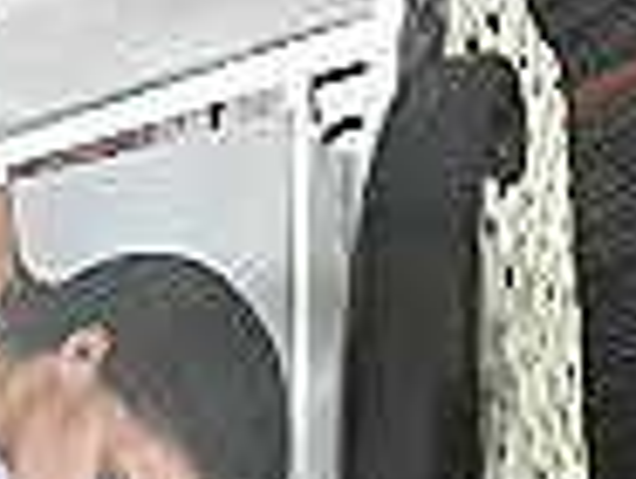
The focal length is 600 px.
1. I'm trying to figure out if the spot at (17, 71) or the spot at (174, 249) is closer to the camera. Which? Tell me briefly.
Going with the spot at (174, 249).
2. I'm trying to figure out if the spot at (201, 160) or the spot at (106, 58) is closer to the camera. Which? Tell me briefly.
Going with the spot at (201, 160).
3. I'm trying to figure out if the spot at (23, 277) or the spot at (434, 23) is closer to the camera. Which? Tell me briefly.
Going with the spot at (434, 23).
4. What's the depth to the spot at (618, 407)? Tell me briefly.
That's 23.6 cm.
